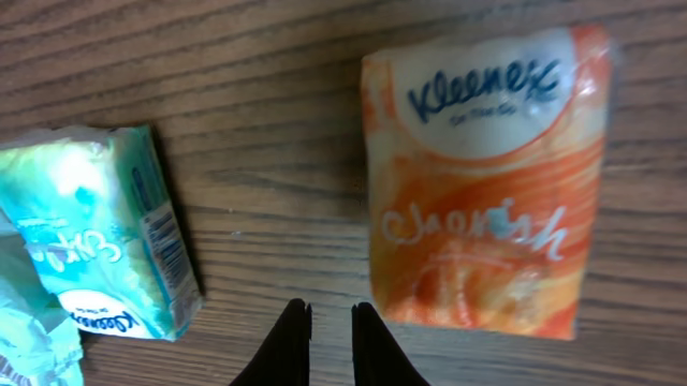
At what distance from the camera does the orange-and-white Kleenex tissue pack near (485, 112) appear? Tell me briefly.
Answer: Close to 7.2 cm.
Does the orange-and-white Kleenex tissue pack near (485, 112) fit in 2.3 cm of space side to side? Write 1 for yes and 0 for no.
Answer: 0
